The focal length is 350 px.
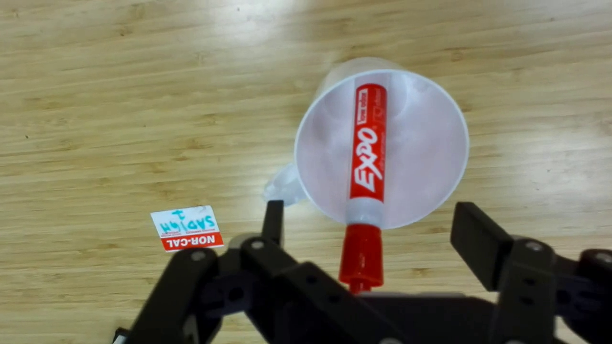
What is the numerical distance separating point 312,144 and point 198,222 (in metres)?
0.150

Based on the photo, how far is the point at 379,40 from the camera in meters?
0.207

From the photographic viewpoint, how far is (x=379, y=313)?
8.5 centimetres

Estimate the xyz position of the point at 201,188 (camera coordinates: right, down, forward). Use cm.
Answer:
(-7.9, 1.1, 26.4)

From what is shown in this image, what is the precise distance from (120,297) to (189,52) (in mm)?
236

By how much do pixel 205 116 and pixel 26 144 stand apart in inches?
5.60

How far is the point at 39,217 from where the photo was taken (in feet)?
0.950

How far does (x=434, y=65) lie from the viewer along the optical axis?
8.26 inches

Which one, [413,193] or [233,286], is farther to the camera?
[413,193]

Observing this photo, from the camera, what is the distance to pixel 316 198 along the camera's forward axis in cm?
16.4

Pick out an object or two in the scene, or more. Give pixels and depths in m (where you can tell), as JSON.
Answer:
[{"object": "cup", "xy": [425, 157]}, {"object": "small label", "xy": [187, 228], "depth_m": 0.281}, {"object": "red marker", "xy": [367, 153], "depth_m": 0.161}]

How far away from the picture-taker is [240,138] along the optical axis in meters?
0.243

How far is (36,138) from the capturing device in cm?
25.8

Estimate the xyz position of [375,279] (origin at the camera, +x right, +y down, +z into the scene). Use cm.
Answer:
(2.8, 4.3, 14.2)

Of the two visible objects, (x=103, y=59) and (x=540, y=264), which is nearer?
(x=540, y=264)

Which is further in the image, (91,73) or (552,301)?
(91,73)

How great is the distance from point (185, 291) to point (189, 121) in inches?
6.63

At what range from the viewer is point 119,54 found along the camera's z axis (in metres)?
0.226
